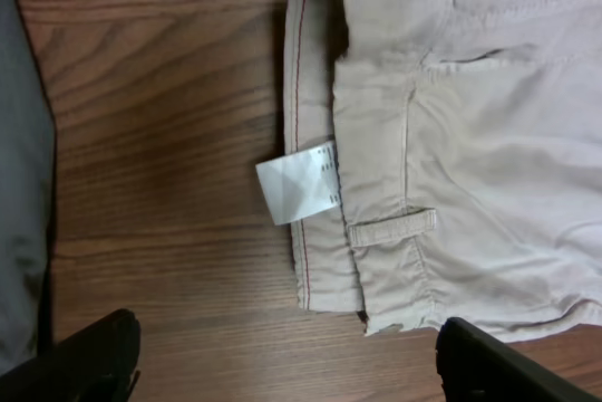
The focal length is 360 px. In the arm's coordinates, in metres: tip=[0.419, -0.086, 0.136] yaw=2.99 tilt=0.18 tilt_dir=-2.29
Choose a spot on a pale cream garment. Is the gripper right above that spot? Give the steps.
Pale cream garment: at (492, 88)
Spot straight below the gripper: (269, 197)
Offset right in the picture ≈ 0.126 m
Offset up in the picture ≈ 0.062 m
Picture right, in the arm's axes = (cos(yaw), sin(yaw)) = (cos(2.99), sin(2.99)) = (-0.989, 0.151)
Picture up, in the arm's axes = (-sin(yaw), cos(yaw)) = (-0.151, -0.989)
Move = offset right · picture right + offset up · picture up = 0.126 · (-0.989, 0.151) + 0.062 · (-0.151, -0.989) = (-0.134, -0.042) m
Target = tip + move = (0.419, -0.086) + (-0.134, -0.042) = (0.285, -0.128) m
Distance to move = √((-0.134)² + (-0.042)²) = 0.140 m
Lined up (within 0.02 m)? 0.140 ≥ 0.02, so no
